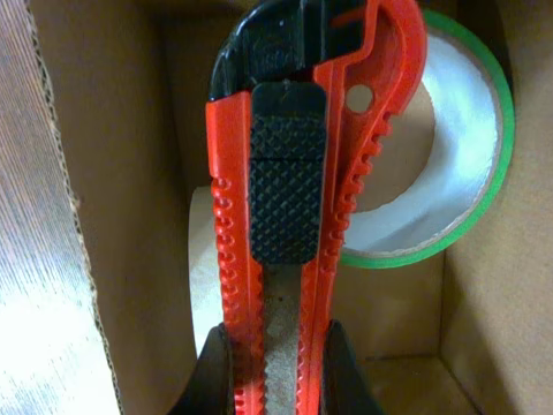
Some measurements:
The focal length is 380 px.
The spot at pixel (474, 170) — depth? 147 millimeters
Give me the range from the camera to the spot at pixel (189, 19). 158 millimeters
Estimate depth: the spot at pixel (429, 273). 199 millimeters
